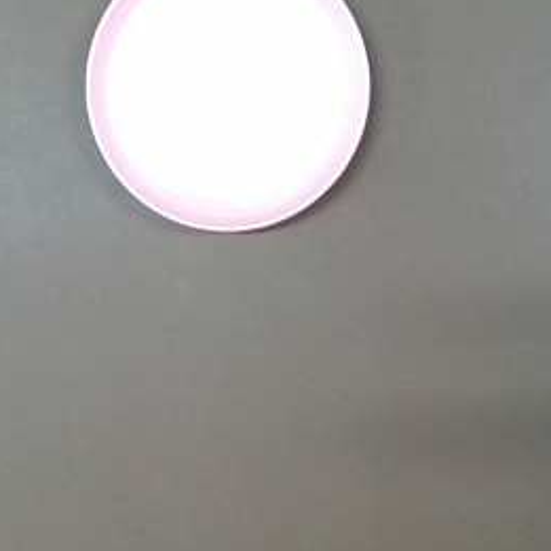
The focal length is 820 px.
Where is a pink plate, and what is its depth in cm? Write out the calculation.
Position in the image: (229, 77)
Edge pixels: (87, 86), (368, 86)
Size in the image = 368 − 87 = 281 px
Physical size ≈ 19.7 cm
Depth = focal length × physical size / size in the image = 820 × 19.7 / 281 = 57.5 cm
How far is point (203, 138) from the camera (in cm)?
58.7
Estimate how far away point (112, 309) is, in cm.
61.0
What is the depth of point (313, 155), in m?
0.582
